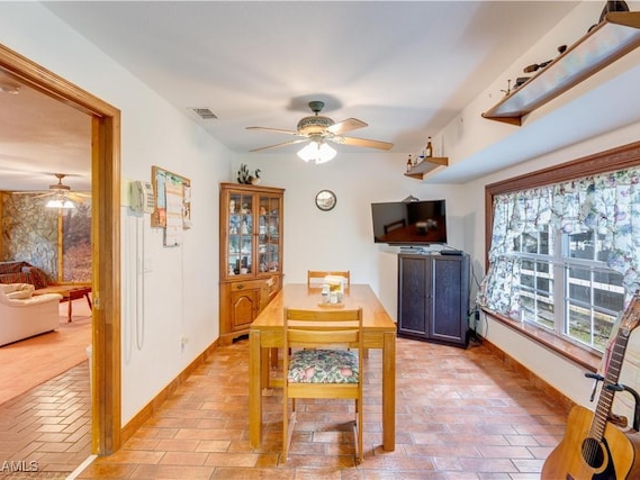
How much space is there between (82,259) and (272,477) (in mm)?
7625

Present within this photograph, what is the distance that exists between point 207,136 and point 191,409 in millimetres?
2695

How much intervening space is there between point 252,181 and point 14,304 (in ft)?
10.6

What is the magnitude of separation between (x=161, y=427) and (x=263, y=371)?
0.77 m

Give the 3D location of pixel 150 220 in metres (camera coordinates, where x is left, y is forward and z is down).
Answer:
(1.29, 2.48, -0.14)

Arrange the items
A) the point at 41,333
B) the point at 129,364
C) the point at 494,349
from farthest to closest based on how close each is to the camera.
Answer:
1. the point at 41,333
2. the point at 494,349
3. the point at 129,364

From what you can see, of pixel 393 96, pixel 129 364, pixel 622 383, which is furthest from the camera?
pixel 393 96

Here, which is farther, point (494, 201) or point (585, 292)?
point (494, 201)

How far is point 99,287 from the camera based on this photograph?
80.9 inches

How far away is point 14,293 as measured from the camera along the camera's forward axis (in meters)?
4.09

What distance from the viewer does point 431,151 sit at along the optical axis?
11.1 feet

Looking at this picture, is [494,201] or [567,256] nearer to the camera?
[567,256]

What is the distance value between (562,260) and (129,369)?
11.3 feet

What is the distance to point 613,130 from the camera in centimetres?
205

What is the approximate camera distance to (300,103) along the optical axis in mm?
2752

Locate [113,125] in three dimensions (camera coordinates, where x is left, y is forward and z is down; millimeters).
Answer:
(1291, 2040, -716)

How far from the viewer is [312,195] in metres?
4.64

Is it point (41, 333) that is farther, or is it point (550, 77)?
point (41, 333)

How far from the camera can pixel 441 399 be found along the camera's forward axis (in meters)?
2.64

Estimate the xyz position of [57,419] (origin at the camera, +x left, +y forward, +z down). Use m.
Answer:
(1.94, 2.42, 1.33)

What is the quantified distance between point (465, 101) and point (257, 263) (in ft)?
9.60

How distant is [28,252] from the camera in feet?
24.2

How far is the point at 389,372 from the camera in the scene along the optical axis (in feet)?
6.69
